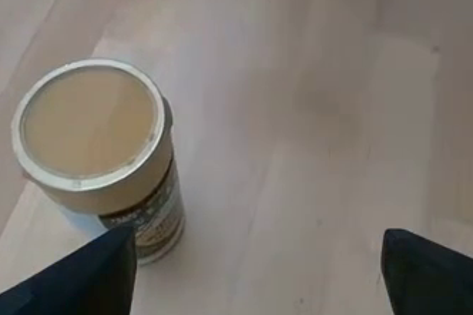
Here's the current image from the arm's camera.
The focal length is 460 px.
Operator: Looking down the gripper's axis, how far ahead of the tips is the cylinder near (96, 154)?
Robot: 6.5 cm
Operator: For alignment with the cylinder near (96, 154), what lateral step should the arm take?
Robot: 5.1 cm to the left
